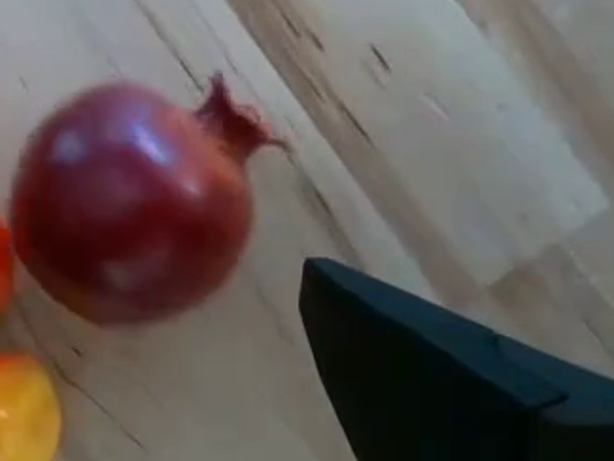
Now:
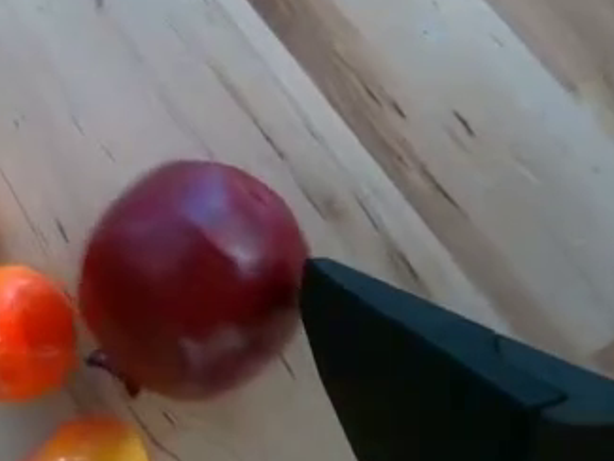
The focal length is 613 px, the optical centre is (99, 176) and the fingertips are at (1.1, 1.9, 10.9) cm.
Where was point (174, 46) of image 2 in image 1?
out of view
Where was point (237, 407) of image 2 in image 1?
[146, 339]
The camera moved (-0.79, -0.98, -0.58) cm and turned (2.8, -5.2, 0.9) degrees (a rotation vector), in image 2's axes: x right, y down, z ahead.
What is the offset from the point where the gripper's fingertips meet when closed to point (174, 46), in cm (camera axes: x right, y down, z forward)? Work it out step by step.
Match in image 1: out of view, so can't triangulate
Depth ~ 16.0 cm
Right of the camera = (x - centre x) * depth / focal length = (174 - 99) * 16.0 / 613 = 2.0 cm
Down from the camera = (y - centre y) * depth / focal length = (46 - 176) * 16.0 / 613 = -3.4 cm
From the fingertips = (right, down, depth) - fingertips = (2.0, -3.4, 16.0) - (1.1, 1.9, 10.9) = (0.9, -5.3, 5.1) cm
Would closing now pinch that exact spot? no
